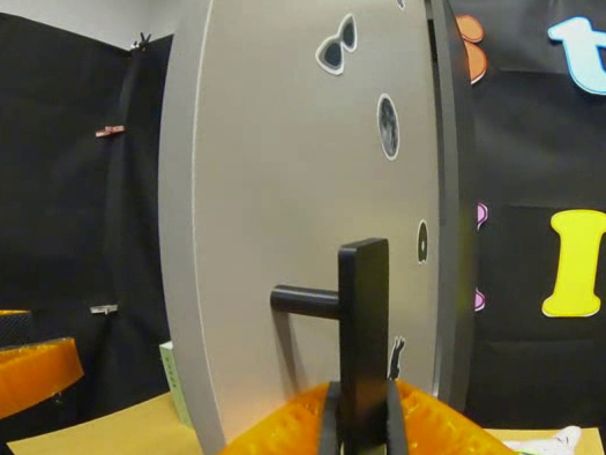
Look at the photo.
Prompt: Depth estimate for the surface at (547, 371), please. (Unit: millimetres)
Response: Around 776 millimeters.

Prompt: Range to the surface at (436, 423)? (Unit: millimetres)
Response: Around 93 millimeters.

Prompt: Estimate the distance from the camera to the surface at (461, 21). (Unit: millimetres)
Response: Around 786 millimeters.

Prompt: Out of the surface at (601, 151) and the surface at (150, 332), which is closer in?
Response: The surface at (601, 151).

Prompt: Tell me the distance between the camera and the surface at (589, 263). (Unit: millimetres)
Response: Around 719 millimeters.

